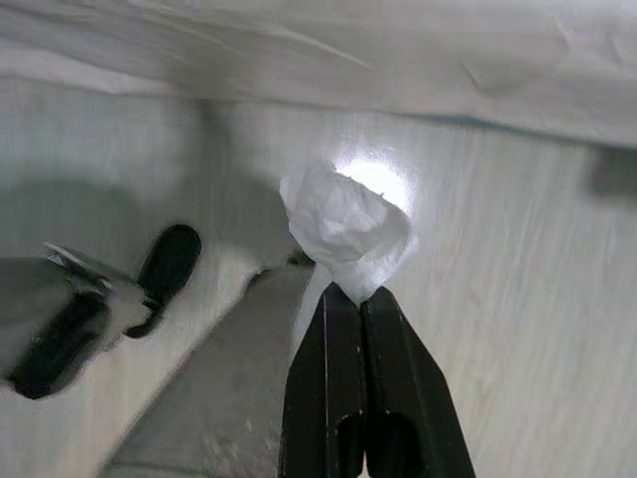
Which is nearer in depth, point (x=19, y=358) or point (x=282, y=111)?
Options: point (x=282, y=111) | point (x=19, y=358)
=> point (x=19, y=358)
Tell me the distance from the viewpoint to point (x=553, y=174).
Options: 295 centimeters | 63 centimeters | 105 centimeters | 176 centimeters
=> 63 centimeters
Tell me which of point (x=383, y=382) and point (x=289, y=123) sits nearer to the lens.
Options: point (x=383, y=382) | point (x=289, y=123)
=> point (x=383, y=382)
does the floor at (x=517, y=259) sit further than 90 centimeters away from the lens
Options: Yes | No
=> No
